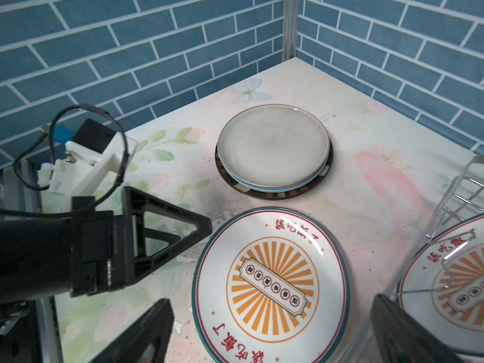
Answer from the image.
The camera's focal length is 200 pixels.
Input: 3 inches of clearance, enough for the grey plate? Yes or no?
Output: no
Input: Range to the grey plate? Report lengths in inches.
Output: approximately 15.3 inches
